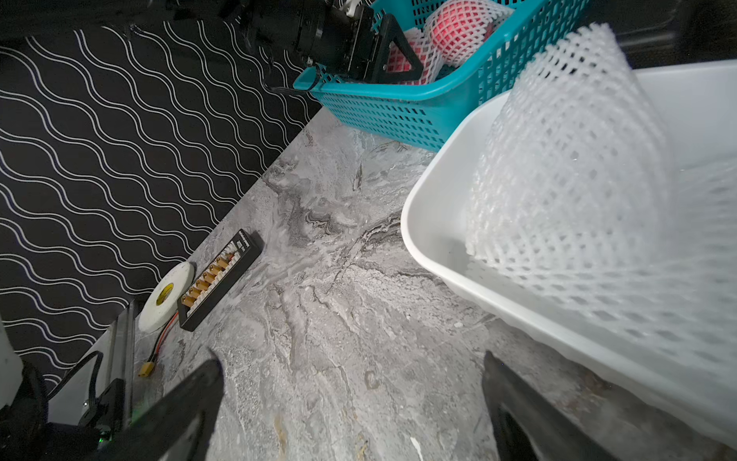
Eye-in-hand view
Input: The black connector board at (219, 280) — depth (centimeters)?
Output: about 36.1 cm
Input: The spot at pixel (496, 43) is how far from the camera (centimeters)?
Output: about 18.8 cm
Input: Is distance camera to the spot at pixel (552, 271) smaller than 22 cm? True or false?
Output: true
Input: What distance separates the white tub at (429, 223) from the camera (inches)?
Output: about 7.9 in
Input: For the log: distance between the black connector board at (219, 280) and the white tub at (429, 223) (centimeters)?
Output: about 31.0 cm
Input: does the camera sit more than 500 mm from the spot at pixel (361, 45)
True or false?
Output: false
